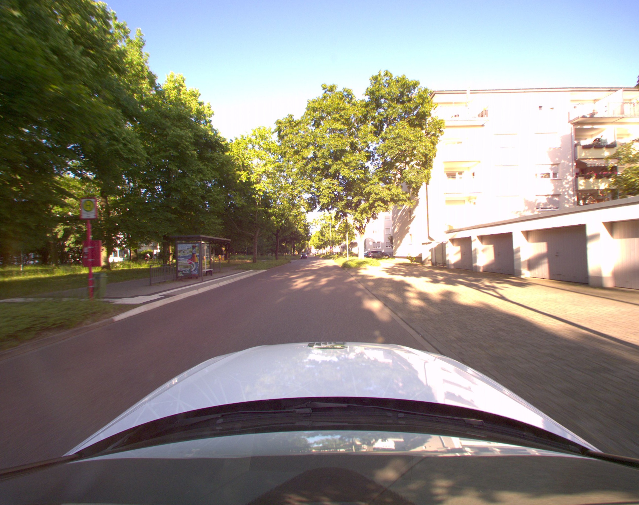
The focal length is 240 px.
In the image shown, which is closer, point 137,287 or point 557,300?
point 557,300

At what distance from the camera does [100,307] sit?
20.2ft

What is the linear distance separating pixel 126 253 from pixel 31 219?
60.6 meters

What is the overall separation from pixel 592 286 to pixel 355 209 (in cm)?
1605

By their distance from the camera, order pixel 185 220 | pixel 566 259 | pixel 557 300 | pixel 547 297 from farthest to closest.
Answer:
1. pixel 185 220
2. pixel 566 259
3. pixel 547 297
4. pixel 557 300

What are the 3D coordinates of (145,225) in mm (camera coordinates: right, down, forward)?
(-11640, -1634, 15593)

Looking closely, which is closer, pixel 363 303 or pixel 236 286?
pixel 363 303

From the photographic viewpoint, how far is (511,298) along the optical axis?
6.38m

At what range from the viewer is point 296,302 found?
7.09m

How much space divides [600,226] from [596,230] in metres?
0.13

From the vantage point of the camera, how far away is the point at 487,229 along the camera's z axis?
39.2 feet

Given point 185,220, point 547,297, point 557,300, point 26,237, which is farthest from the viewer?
point 185,220

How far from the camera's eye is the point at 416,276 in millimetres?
12179

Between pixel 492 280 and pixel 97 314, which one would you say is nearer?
pixel 97 314

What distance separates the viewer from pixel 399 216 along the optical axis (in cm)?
3102

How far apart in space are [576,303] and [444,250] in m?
12.9

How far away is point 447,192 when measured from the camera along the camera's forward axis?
20.8 metres

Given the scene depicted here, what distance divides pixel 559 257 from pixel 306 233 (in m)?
58.2

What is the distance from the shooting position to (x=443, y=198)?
68.7 ft

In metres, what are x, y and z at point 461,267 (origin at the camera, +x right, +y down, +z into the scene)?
(8.53, 0.98, 14.84)

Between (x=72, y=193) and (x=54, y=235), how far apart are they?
2.09 m

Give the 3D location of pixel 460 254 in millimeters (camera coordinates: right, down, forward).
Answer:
(8510, 206, 14855)

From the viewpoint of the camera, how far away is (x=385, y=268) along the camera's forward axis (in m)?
17.8
